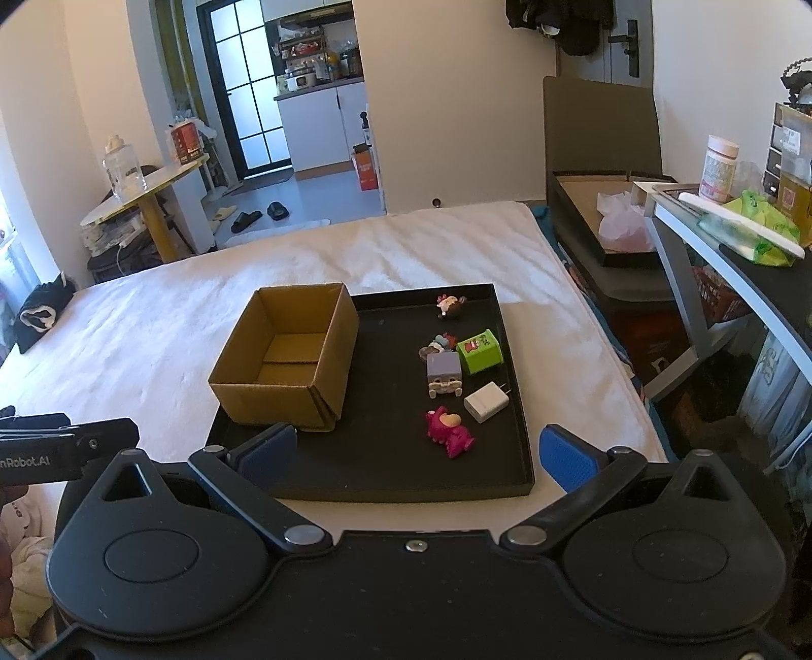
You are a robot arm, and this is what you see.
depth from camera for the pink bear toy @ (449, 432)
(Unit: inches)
17.4 in
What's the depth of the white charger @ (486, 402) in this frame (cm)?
47.6 cm
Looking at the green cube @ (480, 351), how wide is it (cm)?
5.5 cm
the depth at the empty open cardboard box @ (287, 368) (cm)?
56.8 cm
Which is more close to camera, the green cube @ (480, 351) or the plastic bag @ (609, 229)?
the green cube
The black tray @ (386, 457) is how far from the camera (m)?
0.450 m
